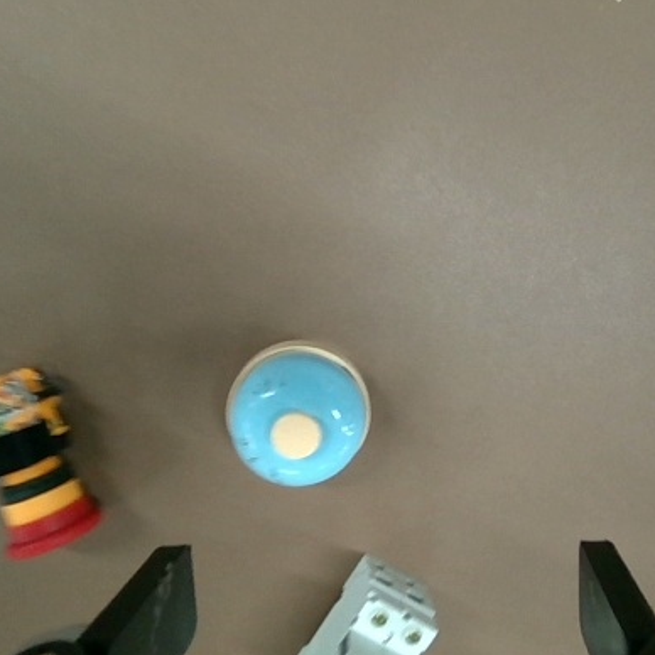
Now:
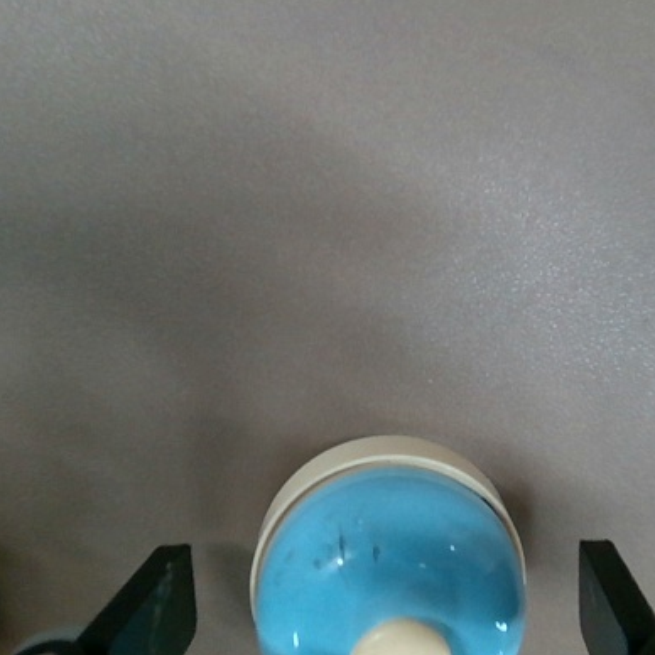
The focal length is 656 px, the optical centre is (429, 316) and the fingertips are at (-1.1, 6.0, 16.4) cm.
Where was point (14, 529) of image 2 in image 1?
[106, 400]
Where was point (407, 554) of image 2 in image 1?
[300, 388]
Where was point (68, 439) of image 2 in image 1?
[130, 350]
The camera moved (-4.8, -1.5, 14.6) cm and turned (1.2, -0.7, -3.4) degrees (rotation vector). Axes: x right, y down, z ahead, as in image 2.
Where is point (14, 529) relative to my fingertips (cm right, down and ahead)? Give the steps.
In image 1: (106, 400)
Lens distortion: small
With the camera's turn undone = (106, 400) rotated by (-1.2, 0.7, 3.4) degrees = (110, 394)
Disparity in y = 394 - 529 = -135 px
Pixels from centre = 394 - 316 = 78 px
Depth = (focal length · move down - pixels from centre · move ahead) / disparity = (656 · (-1.5) - 78 · 14.6) / (-135) = (-984 - 1138.8) / (-135) = -2122.8 / (-135) = 15.7 cm
Right of the camera ≈ -10.1 cm
Down from the camera ≈ 5.2 cm
Offset = (right, down, depth) - fingertips = (-10.1, 5.2, 15.7) - (-1.1, 6.0, 16.4) = (-9.0, -0.8, -0.7) cm
Between the fingers? no
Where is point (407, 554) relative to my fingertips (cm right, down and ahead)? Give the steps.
In image 1: (300, 388)
Lens distortion: small
With the camera's turn undone = (300, 388) rotated by (-1.2, 0.7, 3.4) degrees = (304, 394)
Disparity in y = 394 - 554 = -160 px
Pixels from centre = 394 - 316 = 78 px
Depth = (focal length · move down - pixels from centre · move ahead) / disparity = (656 · (-1.5) - 78 · 14.6) / (-160) = (-984 - 1138.8) / (-160) = -2122.8 / (-160) = 13.3 cm
Right of the camera = (x - centre x) · depth / focal length = (407 - 429) · 13.3 / 656 = -0.4 cm
Down from the camera = (y - centre y) · depth / focal length = (554 - 316) · 13.3 / 656 = 4.8 cm
Offset = (right, down, depth) - fingertips = (-0.4, 4.8, 13.3) - (-1.1, 6.0, 16.4) = (0.7, -1.2, -3.1) cm
Between the fingers? maybe
